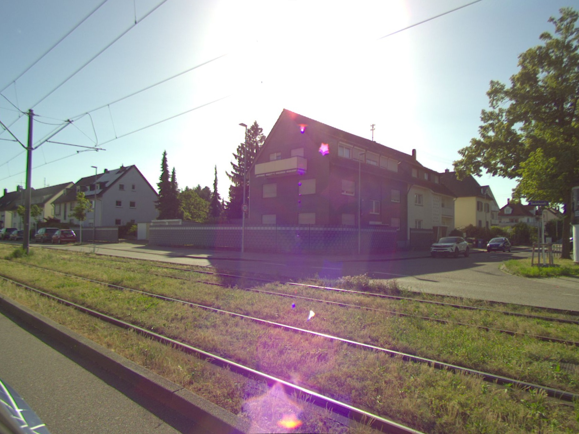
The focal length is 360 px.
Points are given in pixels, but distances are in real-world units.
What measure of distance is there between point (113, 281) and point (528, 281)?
14200 mm

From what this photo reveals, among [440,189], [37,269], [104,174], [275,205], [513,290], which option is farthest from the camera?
[104,174]

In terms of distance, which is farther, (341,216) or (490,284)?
(341,216)

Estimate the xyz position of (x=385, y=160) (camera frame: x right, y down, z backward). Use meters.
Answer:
(9.40, -5.38, -35.19)

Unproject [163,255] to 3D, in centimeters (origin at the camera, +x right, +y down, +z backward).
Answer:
(-878, 263, -2525)

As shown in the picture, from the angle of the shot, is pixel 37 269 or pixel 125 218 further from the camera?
pixel 125 218

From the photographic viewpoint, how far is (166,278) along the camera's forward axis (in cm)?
1137

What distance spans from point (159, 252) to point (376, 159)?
68.1 feet

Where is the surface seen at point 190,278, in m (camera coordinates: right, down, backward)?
(-3.08, 1.86, -11.30)

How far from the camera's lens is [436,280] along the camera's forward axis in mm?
12524

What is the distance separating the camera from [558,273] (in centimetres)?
1410

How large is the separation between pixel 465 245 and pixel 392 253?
17.5ft

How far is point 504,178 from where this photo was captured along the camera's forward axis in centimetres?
2628

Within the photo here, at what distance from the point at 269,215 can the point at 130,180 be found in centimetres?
3603

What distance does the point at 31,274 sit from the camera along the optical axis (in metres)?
11.7

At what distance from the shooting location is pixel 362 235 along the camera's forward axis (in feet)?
85.8

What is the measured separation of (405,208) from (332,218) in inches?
490

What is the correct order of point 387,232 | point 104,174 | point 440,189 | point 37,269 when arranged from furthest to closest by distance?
point 104,174 > point 440,189 > point 387,232 > point 37,269

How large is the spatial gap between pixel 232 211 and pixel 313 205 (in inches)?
1087

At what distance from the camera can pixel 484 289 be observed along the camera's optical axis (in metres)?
10.5

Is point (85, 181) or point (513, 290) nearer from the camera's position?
point (513, 290)

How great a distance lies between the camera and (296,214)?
3035 centimetres

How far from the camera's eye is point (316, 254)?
23518 millimetres
